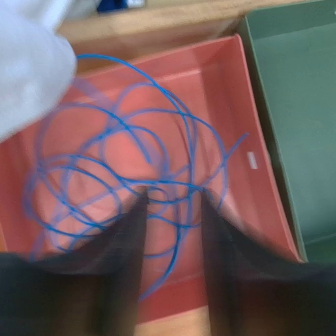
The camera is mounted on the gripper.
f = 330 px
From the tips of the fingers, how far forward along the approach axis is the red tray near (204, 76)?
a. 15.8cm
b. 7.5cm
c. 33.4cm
a
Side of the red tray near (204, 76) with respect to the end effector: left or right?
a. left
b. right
b
